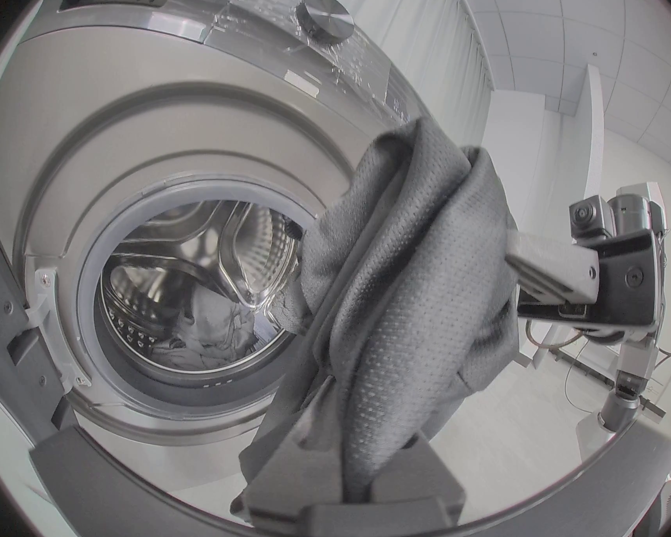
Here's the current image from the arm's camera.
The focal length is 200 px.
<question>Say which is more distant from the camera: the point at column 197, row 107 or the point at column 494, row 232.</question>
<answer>point at column 197, row 107</answer>
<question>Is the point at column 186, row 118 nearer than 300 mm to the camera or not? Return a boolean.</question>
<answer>true</answer>
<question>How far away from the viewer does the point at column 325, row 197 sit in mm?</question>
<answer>229</answer>
